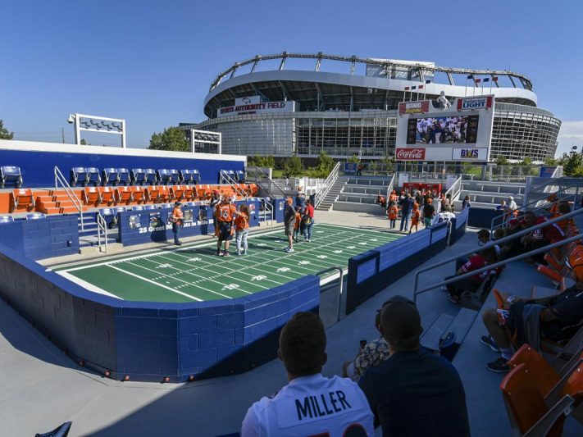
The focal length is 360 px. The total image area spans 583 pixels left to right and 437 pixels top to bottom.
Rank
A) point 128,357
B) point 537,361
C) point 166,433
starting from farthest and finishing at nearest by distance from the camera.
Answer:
point 128,357 > point 166,433 > point 537,361

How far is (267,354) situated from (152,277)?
632 centimetres

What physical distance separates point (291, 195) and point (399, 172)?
31.7 ft

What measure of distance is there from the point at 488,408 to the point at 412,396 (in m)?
2.28

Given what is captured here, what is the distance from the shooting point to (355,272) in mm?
7693

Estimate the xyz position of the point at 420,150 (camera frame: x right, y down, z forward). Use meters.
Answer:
(10.97, -5.80, 30.72)

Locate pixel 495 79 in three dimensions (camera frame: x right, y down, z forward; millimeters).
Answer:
(27122, -18404, 47670)

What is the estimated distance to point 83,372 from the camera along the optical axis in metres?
5.34

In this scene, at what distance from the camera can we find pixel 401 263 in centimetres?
1023

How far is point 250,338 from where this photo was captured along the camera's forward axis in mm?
5389

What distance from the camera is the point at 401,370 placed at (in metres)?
2.17

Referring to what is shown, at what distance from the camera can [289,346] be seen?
1975 millimetres

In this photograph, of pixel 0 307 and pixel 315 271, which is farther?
pixel 315 271

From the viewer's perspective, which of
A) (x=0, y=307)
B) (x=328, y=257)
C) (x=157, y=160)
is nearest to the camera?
(x=0, y=307)

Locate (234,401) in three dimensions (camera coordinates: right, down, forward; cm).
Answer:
(-73, 235, 471)

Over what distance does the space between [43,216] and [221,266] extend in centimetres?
660

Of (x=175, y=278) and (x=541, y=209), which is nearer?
(x=175, y=278)

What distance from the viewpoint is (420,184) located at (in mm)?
29961

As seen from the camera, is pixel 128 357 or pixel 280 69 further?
pixel 280 69

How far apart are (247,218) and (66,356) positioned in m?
7.69

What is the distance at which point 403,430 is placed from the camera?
2.09m

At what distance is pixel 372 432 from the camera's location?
188cm

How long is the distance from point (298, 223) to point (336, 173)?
18747 mm
